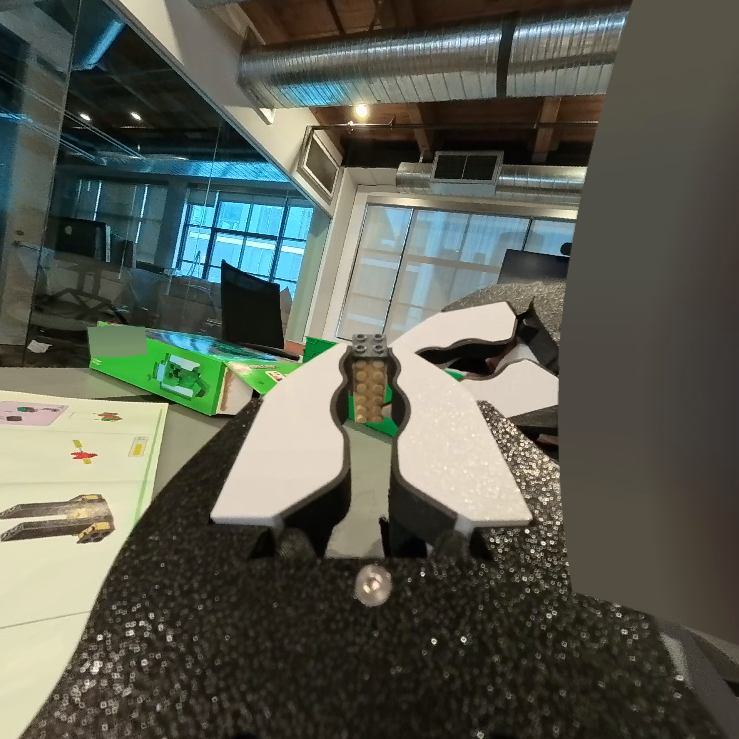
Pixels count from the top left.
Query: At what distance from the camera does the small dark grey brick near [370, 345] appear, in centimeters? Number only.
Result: 13.9
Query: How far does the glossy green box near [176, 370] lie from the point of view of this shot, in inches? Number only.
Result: 16.8
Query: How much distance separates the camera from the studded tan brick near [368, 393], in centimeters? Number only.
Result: 14.4
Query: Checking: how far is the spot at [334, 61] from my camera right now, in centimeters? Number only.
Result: 232.6
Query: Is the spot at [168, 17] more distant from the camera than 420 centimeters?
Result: nope
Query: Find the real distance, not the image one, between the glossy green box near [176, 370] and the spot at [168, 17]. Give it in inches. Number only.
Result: 122.1
